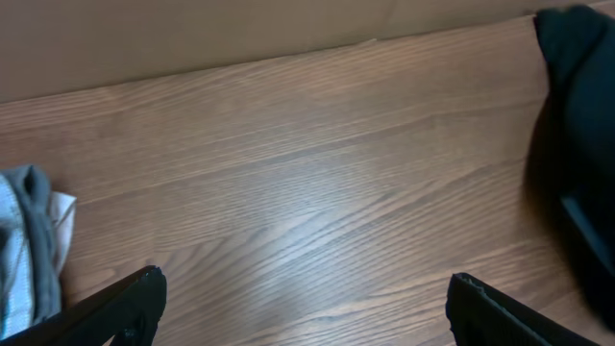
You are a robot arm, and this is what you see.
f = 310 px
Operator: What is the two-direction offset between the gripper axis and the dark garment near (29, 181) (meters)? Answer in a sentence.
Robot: It's 0.290 m left and 0.076 m down.
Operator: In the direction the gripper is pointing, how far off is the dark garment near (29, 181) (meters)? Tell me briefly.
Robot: 0.214 m in the pointing direction.
